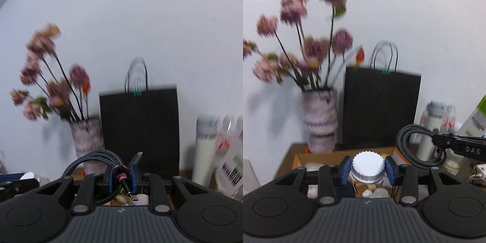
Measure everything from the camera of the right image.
[request] If I'm looking through this camera, how far away is the grey cap at pixel (x=436, y=108)?
[reply] about 17.2 in
[request] Camera-to-black paper bag at pixel (x=379, y=108) range?
[reply] about 18.4 in
[request] How far from the black paper bag at pixel (x=379, y=108) is the white ribbed lid at pixel (x=367, y=165)?
[reply] about 13.9 in
[request] Compute the norm of the vector from the grey cap at pixel (x=436, y=108) to the green-and-white carton at pixel (x=482, y=115).
[reply] about 6.8 in
[request] Which is closer to where the photo was taken from, the white ribbed lid at pixel (x=367, y=165) or the open cardboard box at pixel (x=325, y=156)?
[reply] the white ribbed lid
[request] Any idea how far the spot at pixel (x=433, y=81) is from the open cardboard box at pixel (x=325, y=156)?
[reply] about 21.5 in
